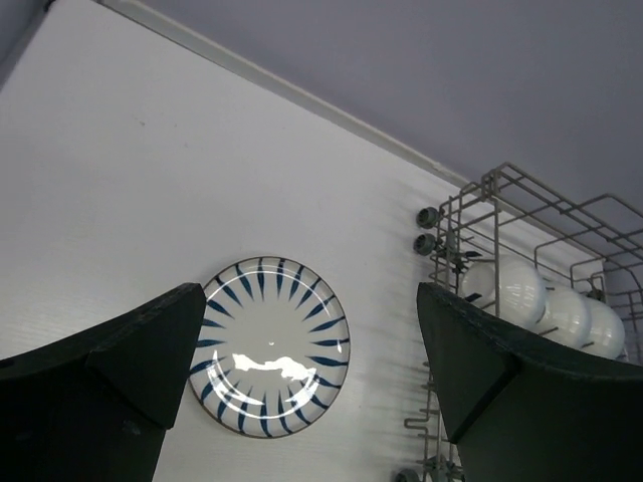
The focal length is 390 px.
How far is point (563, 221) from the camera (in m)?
0.771
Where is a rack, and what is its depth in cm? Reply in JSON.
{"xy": [608, 240], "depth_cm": 67.6}
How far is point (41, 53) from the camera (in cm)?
42.8
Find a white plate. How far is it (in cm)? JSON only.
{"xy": [273, 350], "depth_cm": 45.4}
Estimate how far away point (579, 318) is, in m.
0.555
